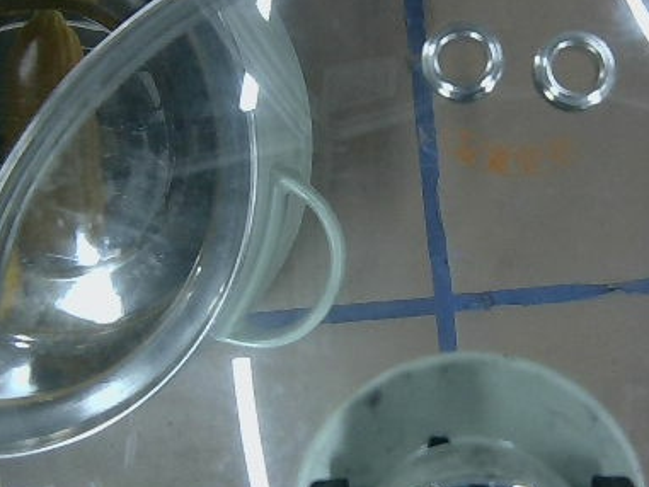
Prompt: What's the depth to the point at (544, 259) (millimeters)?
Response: 415 millimeters

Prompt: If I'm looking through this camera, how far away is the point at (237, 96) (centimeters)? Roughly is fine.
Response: 24 centimeters

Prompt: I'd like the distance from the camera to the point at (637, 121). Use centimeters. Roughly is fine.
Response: 40 centimeters

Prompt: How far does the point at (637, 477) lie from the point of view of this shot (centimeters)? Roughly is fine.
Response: 15 centimeters

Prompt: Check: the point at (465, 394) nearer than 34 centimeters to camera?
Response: yep

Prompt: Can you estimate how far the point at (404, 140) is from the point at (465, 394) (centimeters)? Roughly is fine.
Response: 28 centimeters

